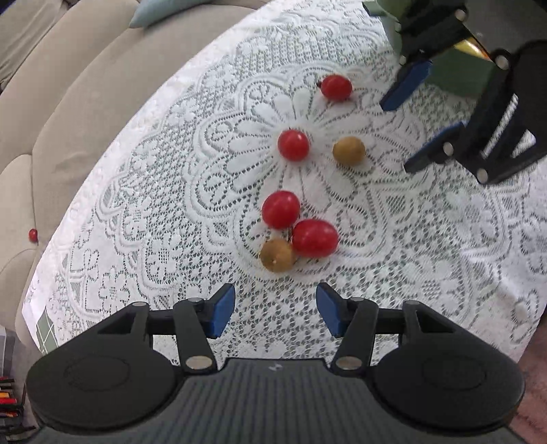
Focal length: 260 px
**Which side of the green bowl at (460,73) would you tap to send it away from the middle of the picture, right or left?**
left

**If the green bowl at (460,73) were knocked straight sideways toward the farther of the photo's left and right edges, which edge would it head for, left or right?**
left

